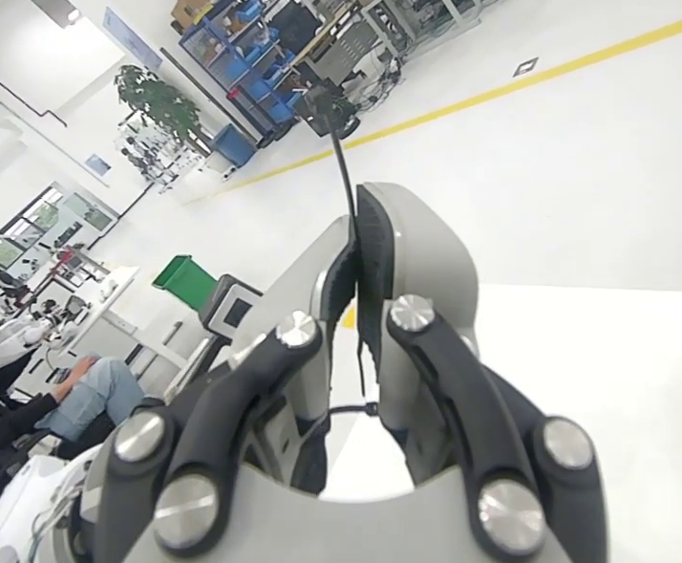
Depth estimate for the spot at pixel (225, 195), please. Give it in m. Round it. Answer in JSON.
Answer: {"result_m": 4.9}
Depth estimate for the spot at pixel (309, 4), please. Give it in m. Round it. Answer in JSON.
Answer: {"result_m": 3.6}
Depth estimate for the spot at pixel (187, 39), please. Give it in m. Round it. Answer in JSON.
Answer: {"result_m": 4.4}
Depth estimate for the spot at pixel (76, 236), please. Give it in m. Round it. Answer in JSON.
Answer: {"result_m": 6.2}
